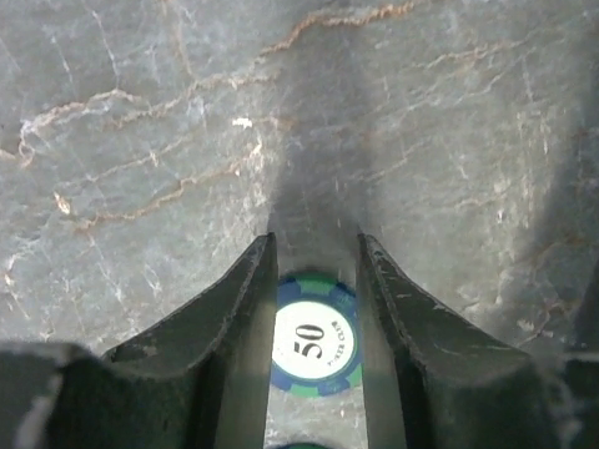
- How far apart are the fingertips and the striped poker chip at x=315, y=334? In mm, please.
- 28 mm
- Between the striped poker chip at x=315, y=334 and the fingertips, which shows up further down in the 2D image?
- the striped poker chip at x=315, y=334
